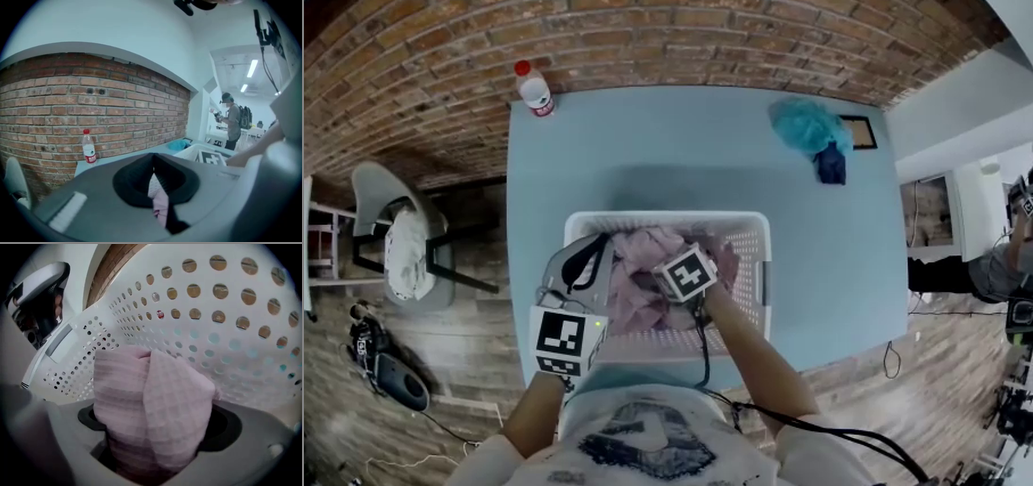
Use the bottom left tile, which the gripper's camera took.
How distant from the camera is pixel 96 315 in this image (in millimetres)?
114
